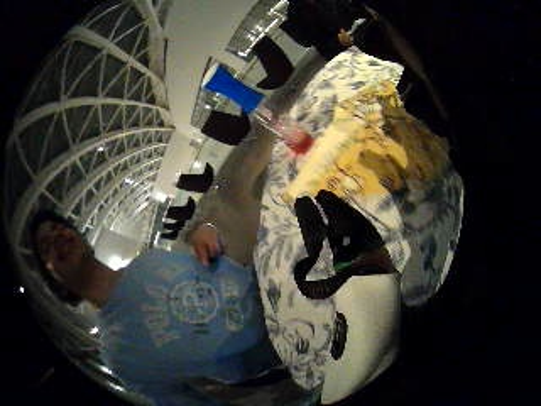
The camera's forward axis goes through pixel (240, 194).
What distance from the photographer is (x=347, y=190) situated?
14.7 cm

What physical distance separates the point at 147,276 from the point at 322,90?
0.655m

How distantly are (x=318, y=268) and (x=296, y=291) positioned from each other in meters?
0.051

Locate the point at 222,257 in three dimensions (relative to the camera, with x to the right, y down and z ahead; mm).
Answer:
(-48, 173, 331)

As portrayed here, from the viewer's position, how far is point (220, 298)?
22.0 centimetres

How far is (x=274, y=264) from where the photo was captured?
8.58 inches

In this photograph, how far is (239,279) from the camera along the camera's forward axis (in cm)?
26.7

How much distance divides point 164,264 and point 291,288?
29.1 centimetres

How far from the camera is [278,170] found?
1.076 ft

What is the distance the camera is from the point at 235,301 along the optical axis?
0.217m

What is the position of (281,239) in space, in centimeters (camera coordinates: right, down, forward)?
(7.7, 8.5, 23.1)

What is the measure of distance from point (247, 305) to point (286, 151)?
37.1 cm

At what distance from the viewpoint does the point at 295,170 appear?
0.892 feet

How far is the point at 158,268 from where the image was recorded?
260 mm

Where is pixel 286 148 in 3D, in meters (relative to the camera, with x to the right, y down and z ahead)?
(0.125, -0.124, 0.330)

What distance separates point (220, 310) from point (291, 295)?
0.469 feet

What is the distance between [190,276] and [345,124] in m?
0.443

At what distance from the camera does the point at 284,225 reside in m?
0.237
